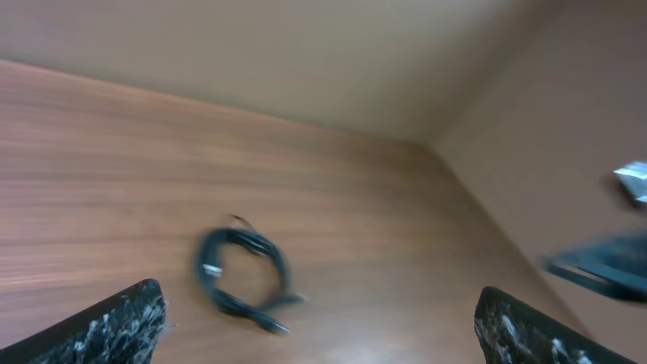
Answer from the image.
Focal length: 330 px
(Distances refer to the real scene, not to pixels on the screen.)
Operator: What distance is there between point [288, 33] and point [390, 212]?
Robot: 420 mm.
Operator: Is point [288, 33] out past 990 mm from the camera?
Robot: No.
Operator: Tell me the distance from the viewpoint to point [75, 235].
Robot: 359 mm.
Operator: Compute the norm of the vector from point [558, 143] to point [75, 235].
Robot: 1062 mm.
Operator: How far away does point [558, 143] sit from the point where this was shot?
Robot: 880 mm.
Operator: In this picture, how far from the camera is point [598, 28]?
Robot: 827 mm.
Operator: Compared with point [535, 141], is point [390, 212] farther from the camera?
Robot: No.
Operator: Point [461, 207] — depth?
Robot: 908 mm.
